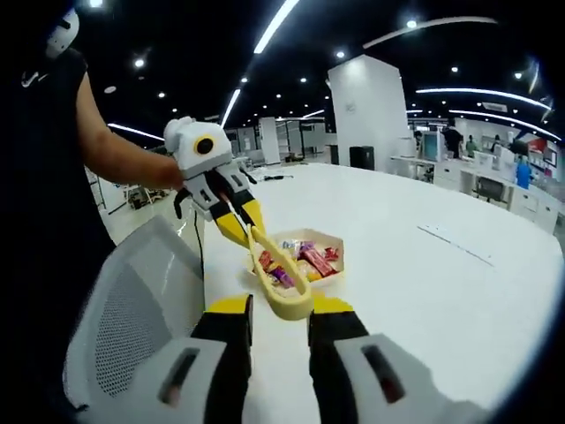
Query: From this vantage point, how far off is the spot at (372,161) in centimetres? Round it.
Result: approximately 262 cm
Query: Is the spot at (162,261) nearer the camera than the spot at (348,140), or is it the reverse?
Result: the spot at (162,261)
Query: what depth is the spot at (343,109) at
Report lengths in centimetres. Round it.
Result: approximately 291 cm
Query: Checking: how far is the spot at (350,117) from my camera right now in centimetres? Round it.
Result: approximately 284 cm
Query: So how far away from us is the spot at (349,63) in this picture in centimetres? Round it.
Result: approximately 229 cm
